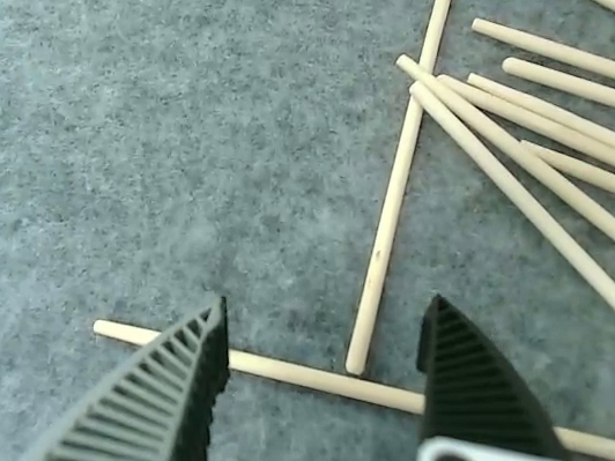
Input: Need depth of the grey desk seen at (90, 119) from the camera.
Output: Approximately 19.5 centimeters.
Input: How far off is the wooden chopstick seen at (297, 372) from point (564, 404)?
Output: Approximately 8.2 centimeters.
Input: Estimate the camera's range to point (160, 247).
Output: Approximately 18.1 centimeters.
Input: Point (488, 47) — depth?
Output: Approximately 20.0 centimeters.
